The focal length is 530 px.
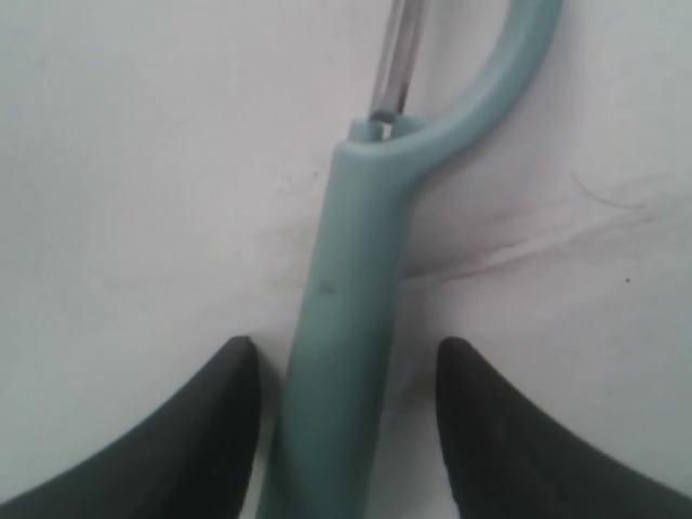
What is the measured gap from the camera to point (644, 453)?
12.9cm

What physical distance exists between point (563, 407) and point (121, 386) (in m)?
0.102

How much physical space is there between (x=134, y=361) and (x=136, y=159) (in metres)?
0.046

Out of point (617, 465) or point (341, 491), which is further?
point (341, 491)

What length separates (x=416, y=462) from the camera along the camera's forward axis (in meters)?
0.129

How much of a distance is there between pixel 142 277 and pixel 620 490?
0.095 meters

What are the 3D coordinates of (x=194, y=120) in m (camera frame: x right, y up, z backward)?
(-0.030, 0.023, -0.107)

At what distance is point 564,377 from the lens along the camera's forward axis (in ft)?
0.405

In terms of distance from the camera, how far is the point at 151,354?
120 mm

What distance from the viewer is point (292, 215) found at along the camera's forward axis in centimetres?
11.2

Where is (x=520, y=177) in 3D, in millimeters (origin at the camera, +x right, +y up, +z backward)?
(36, 12, -111)

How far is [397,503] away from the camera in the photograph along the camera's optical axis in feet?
0.434

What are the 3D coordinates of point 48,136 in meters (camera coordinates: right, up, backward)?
(-0.059, 0.020, -0.107)

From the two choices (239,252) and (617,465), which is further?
(239,252)

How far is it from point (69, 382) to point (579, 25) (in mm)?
131

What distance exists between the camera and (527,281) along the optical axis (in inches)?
4.60

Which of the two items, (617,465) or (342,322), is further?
(342,322)

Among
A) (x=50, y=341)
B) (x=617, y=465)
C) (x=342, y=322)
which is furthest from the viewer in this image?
(x=50, y=341)

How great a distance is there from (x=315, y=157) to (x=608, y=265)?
67 millimetres

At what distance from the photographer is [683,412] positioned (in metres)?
0.126

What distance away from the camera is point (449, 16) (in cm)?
10.2

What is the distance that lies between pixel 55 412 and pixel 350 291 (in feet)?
0.257

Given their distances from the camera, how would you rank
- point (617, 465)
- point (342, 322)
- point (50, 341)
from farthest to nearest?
point (50, 341) → point (342, 322) → point (617, 465)
